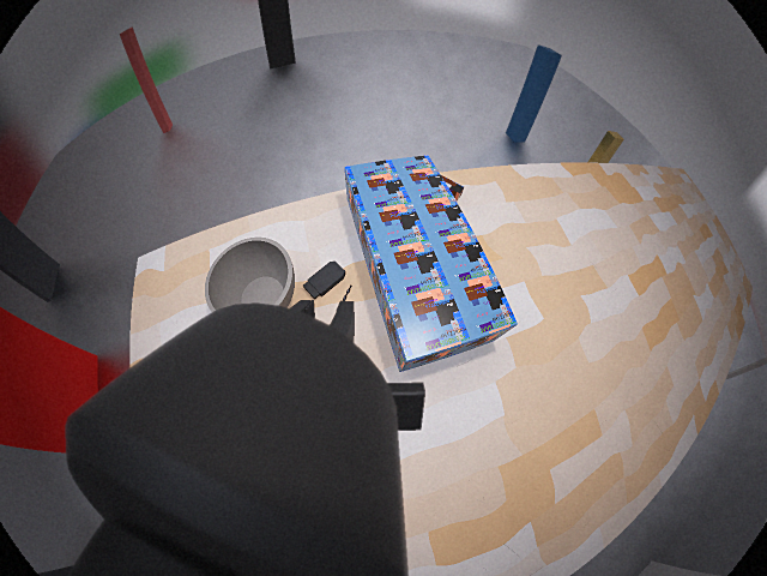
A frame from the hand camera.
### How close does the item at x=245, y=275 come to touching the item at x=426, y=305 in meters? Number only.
0.079

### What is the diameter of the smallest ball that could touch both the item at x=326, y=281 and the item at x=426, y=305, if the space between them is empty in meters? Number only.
0.027

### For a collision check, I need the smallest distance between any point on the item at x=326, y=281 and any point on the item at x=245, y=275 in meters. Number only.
0.013

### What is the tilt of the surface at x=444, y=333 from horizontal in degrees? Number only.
0

